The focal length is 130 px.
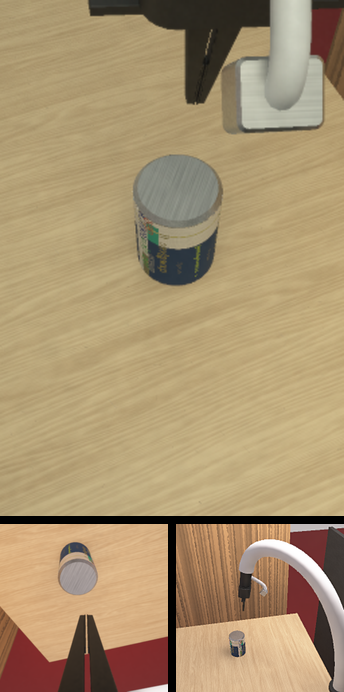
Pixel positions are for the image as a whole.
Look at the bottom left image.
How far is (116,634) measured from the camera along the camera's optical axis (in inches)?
21.39

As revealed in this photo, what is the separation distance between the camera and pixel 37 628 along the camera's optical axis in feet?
1.555

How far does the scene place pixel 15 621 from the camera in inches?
17.41

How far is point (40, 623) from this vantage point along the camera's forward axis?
0.459 metres

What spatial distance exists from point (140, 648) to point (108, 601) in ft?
7.547

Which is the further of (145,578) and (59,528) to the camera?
(145,578)

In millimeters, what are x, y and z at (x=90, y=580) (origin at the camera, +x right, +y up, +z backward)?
(13, 51, -245)

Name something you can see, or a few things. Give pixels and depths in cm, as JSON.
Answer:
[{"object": "can", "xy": [77, 569], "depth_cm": 23.0}]

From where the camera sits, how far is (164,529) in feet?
0.993

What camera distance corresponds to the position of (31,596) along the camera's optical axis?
0.385 m

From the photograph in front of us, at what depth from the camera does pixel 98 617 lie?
46.9 cm

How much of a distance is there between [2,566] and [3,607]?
5.36 inches

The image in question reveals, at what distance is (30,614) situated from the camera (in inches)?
16.91

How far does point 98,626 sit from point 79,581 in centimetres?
28.5

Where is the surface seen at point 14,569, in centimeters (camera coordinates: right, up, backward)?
(-17.2, 9.5, -33.0)

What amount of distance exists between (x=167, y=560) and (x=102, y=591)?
188 mm
